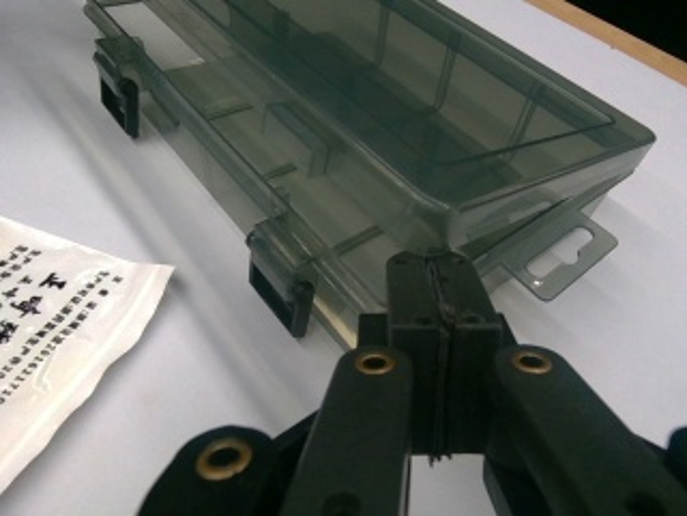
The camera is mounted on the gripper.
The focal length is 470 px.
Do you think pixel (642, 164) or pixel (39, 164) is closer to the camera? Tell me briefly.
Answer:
Pixel (39, 164).
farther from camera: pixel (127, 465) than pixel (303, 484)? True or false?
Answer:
True.
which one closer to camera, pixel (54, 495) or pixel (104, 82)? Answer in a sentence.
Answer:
Pixel (54, 495) is closest.
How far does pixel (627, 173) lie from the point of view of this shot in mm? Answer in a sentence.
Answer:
It's roughly 164 mm from the lens.
